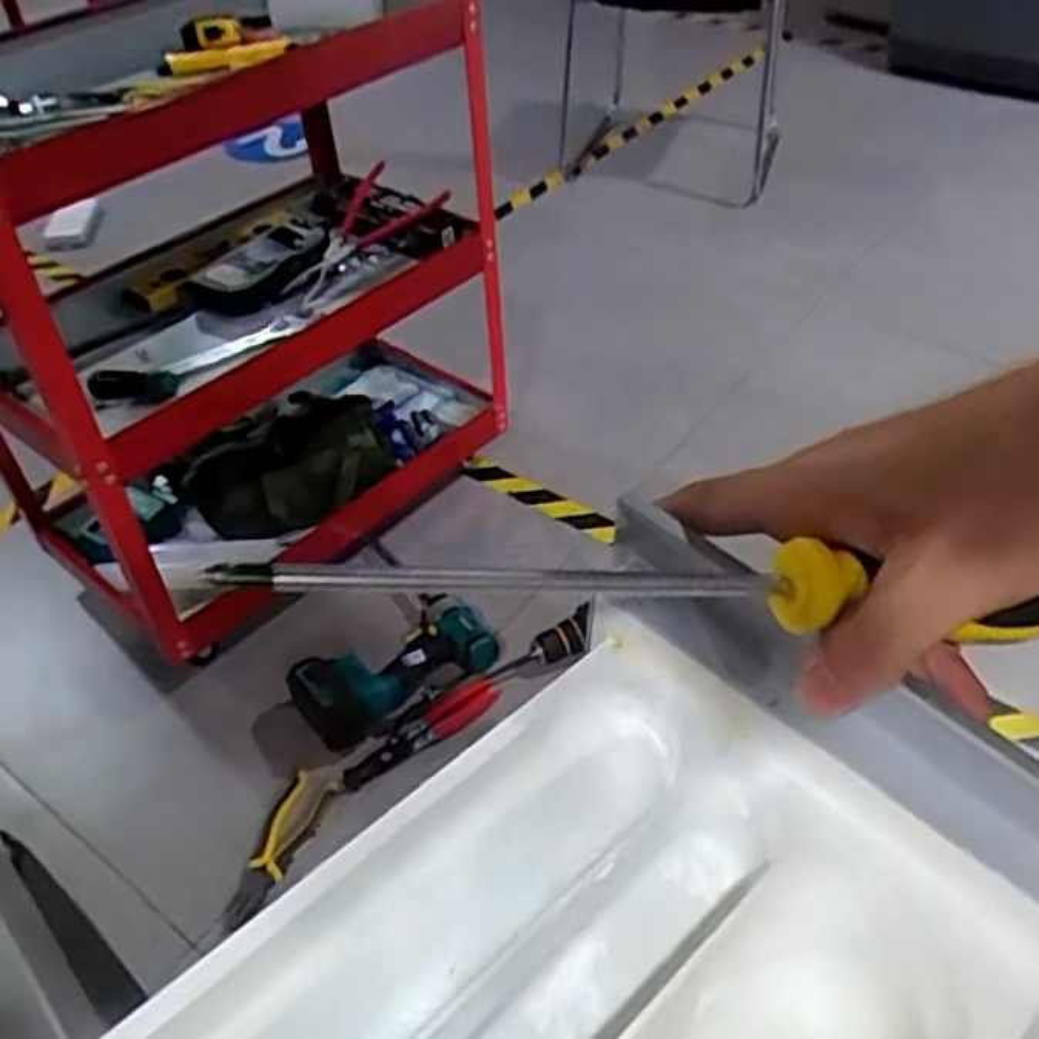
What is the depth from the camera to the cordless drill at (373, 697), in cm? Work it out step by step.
Edges: (301, 717), (480, 614)
Real size across the line of sight ≈ 28.0 cm
Size in pixels = sqrt((480 - 301)^2 + (717 - 614)^2) = 207 px
Focal length ≈ 940 px
Depth = focal length * real size / size in pixels = 940 * 28.0 / 207 = 127.1 cm
